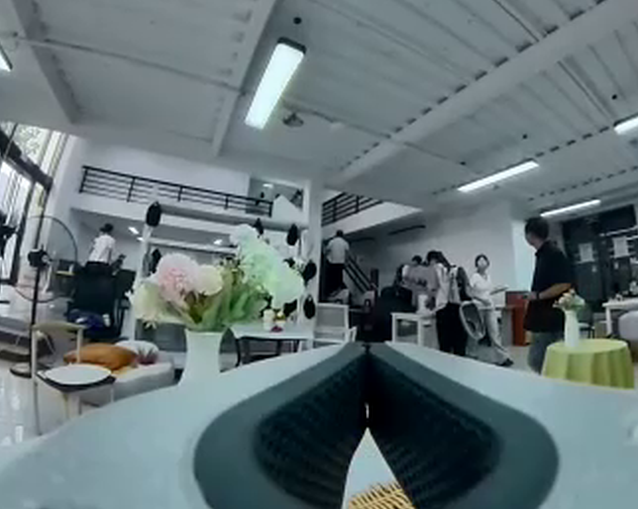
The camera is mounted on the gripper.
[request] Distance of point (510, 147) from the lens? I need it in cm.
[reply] 326.3
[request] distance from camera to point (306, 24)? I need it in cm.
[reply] 181.8
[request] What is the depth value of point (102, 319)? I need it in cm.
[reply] 301.6
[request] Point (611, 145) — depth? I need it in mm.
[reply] 2738
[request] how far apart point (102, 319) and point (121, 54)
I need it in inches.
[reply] 105.7
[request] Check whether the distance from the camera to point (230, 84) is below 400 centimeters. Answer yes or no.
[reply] yes
